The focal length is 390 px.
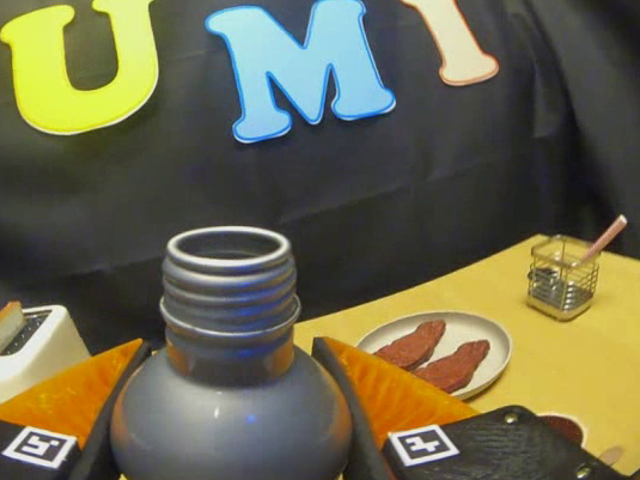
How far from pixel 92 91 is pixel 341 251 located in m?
0.533

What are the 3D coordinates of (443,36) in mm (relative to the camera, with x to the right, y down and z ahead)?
(296, -484, 720)

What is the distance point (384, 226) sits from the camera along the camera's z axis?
2.355 feet

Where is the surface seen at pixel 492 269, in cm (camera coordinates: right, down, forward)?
(30.0, 6.6, 63.5)

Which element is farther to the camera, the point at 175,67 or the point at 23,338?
the point at 175,67

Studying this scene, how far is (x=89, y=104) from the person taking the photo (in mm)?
517

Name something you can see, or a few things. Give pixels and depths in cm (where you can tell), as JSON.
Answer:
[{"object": "white toaster", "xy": [18, 357], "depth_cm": 27.9}, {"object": "small glass holder", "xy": [561, 278]}, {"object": "grey bottle", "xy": [229, 431], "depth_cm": 7.7}, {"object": "white plate", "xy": [442, 351], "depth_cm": 43.8}]

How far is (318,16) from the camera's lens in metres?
0.626

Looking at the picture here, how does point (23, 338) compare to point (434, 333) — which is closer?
point (23, 338)

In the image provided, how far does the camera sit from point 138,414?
8.2 cm

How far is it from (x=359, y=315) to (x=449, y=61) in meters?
0.609

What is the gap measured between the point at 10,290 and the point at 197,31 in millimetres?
630

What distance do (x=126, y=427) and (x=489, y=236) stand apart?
2.763 feet

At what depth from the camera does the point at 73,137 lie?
20.43 inches

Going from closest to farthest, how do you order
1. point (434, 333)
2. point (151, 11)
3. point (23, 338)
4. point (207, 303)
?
1. point (207, 303)
2. point (23, 338)
3. point (434, 333)
4. point (151, 11)

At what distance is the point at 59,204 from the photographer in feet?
1.741

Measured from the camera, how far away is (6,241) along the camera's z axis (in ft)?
1.666

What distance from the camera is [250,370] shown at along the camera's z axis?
0.281ft
